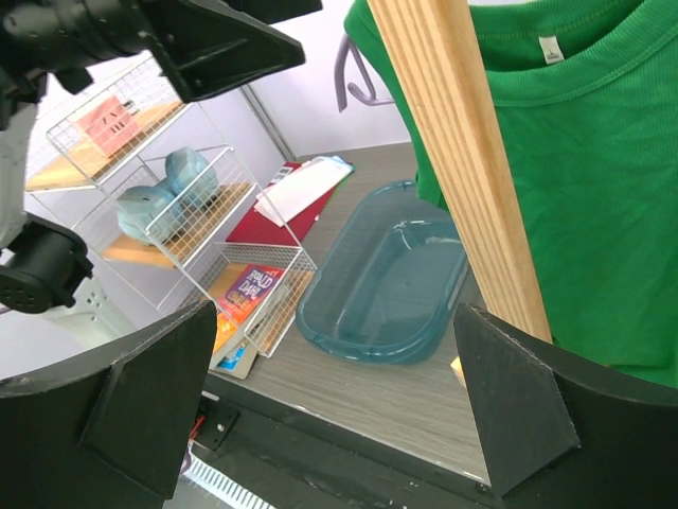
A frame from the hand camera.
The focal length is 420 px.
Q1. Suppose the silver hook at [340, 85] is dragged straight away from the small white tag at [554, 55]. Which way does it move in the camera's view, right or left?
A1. Left.

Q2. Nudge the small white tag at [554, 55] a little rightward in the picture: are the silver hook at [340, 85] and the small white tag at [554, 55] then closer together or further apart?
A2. Further apart.

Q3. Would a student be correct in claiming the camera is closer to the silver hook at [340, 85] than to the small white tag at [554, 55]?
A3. No.

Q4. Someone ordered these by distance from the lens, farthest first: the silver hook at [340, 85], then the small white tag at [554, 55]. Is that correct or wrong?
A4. Correct.

